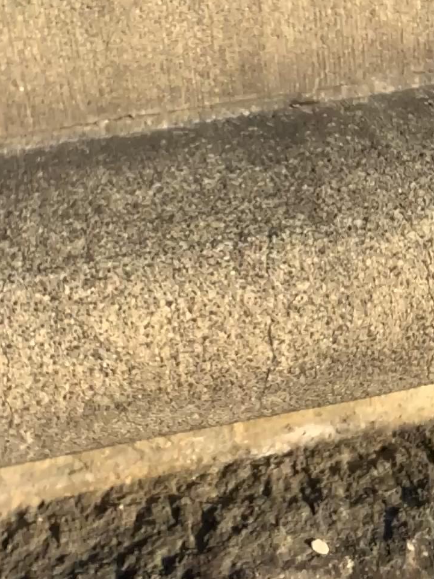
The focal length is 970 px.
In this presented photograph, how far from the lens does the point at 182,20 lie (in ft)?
2.65

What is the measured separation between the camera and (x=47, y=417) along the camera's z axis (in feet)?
2.17

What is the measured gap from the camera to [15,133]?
83cm

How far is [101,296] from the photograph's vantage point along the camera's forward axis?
664mm

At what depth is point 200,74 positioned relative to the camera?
0.84 m

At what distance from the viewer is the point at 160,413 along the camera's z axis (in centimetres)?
68

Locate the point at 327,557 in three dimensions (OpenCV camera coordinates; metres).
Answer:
(0.09, 0.21, 0.79)

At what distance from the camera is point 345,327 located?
674 millimetres

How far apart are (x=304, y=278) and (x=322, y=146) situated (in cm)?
16

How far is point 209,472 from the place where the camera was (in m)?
0.86

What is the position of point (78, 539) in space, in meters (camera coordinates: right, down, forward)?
(-0.11, 0.20, 0.81)

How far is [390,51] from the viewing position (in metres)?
0.86

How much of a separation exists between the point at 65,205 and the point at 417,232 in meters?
0.27

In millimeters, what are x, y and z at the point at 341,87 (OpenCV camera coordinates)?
(112, -182, 866)
